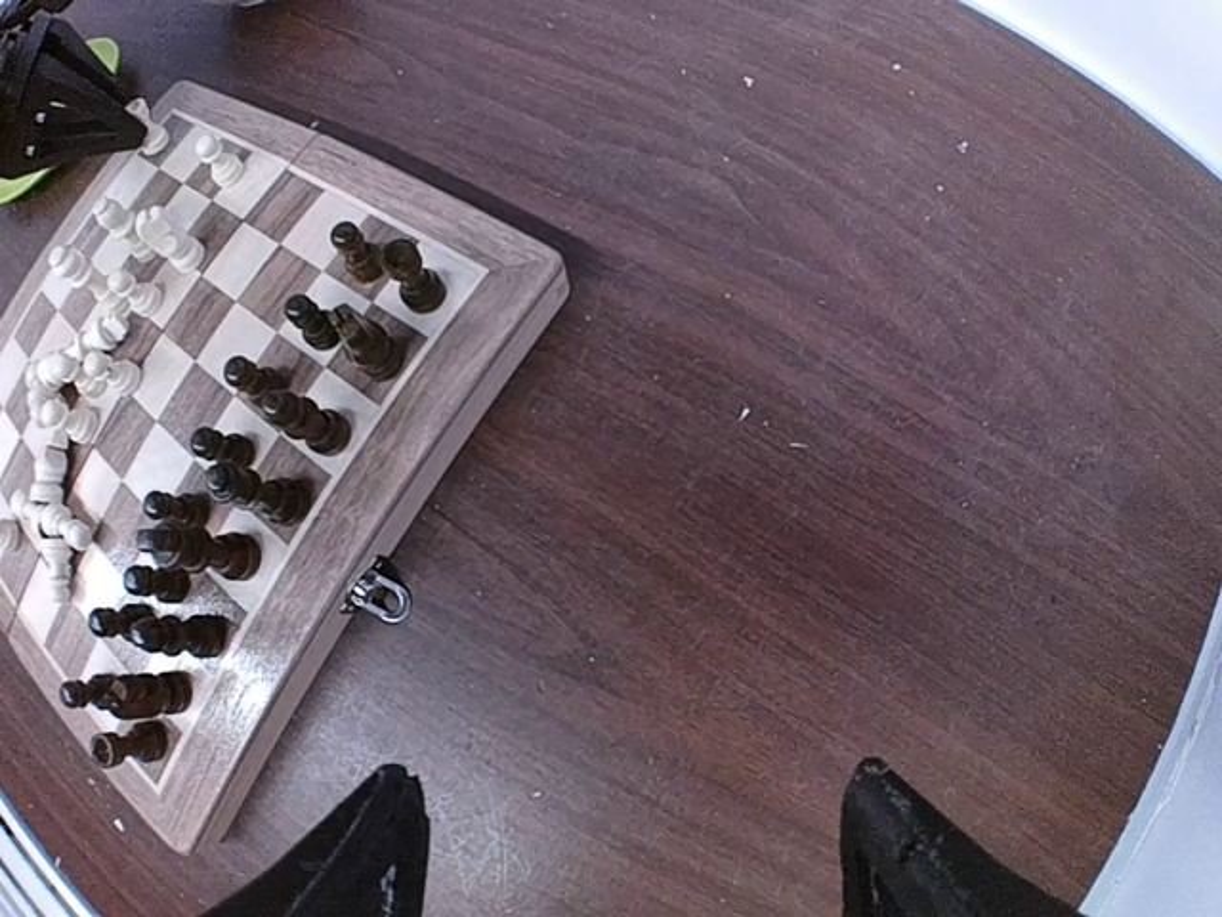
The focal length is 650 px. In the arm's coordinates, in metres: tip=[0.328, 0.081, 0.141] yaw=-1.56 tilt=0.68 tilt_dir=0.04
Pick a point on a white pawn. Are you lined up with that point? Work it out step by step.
White pawn: at (226, 167)
Spot straight below the gripper: (638, 704)
Gap right in the image ≈ -0.186 m
Gap up in the image ≈ 0.223 m
Image right, in the arm's axes = (cos(yaw), sin(yaw)) = (cos(-1.56), sin(-1.56)) = (0.011, -1.000)
Image up, in the arm's axes = (-sin(yaw), cos(yaw)) = (1.000, 0.011)
Move = gap right * image right + gap up * image up = -0.186 * (0.011, -1.000) + 0.223 * (1.000, 0.011) = (0.221, 0.188) m
Goal = tip + move = (0.328, 0.081) + (0.221, 0.188) = (0.549, 0.269) m
Distance to move = sqrt(0.221^2 + 0.188^2) = 0.290 m
Lined up (within 0.02 m)? 0.290 >= 0.02, so no
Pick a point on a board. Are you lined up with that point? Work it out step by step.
Board: at (264, 228)
Spot straight below the gripper: (638, 704)
Gap right in the image ≈ -0.159 m
Gap up in the image ≈ 0.189 m
Image right, in the arm's axes = (cos(yaw), sin(yaw)) = (cos(-1.56), sin(-1.56)) = (0.011, -1.000)
Image up, in the arm's axes = (-sin(yaw), cos(yaw)) = (1.000, 0.011)
Move = gap right * image right + gap up * image up = -0.159 * (0.011, -1.000) + 0.189 * (1.000, 0.011) = (0.187, 0.161) m
Goal = tip + move = (0.328, 0.081) + (0.187, 0.161) = (0.515, 0.242) m
Distance to move = sqrt(0.187^2 + 0.161^2) = 0.247 m
Lined up (within 0.02 m)? 0.247 >= 0.02, so no
